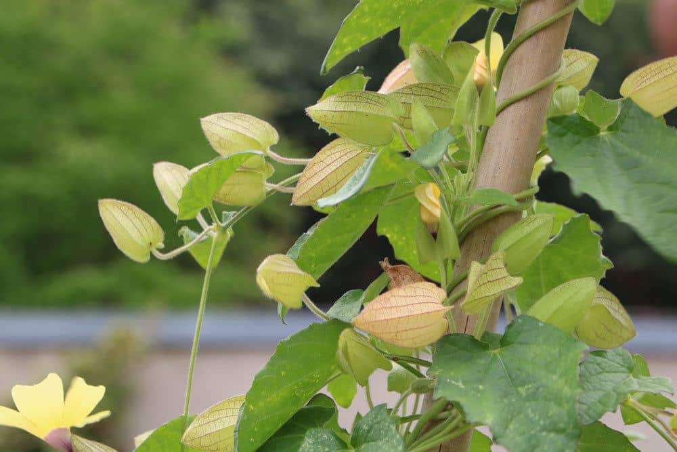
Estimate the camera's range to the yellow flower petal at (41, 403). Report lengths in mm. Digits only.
319
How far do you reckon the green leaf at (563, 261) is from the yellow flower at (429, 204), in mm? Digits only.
56
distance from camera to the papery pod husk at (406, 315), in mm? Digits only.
285
